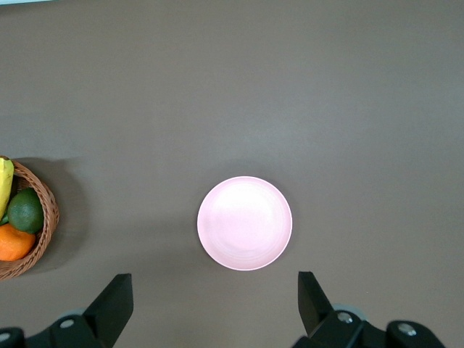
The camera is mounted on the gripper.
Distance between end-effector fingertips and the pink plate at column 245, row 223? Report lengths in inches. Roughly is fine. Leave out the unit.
17
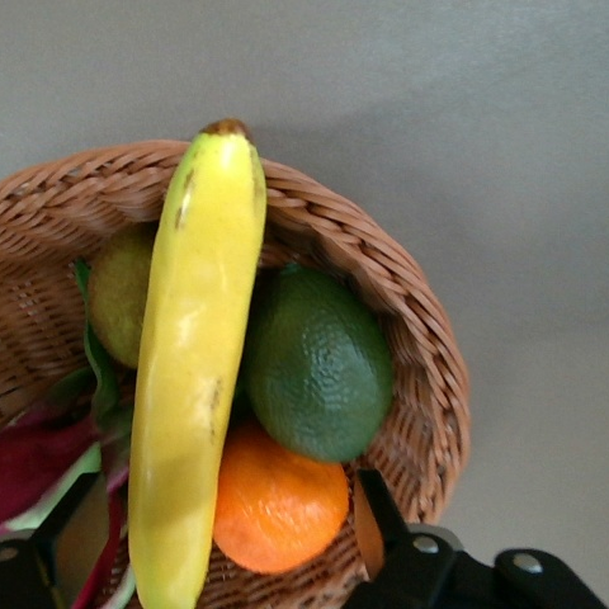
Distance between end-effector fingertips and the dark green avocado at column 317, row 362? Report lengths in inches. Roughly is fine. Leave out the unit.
2
